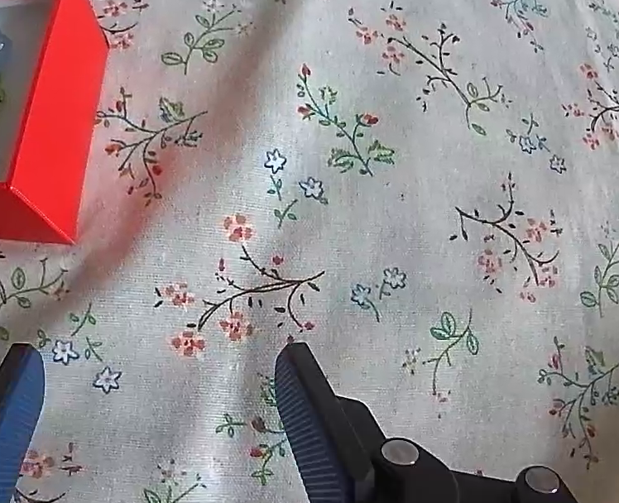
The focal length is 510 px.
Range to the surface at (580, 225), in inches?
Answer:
8.4 in
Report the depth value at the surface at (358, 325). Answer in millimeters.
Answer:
188 mm
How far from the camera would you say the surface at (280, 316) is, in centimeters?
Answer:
18.5 cm
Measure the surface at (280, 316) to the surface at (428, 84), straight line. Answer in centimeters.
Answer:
12.5 cm
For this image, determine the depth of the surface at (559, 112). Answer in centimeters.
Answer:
23.0 cm
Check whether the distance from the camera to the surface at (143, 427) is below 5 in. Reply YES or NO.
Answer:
NO
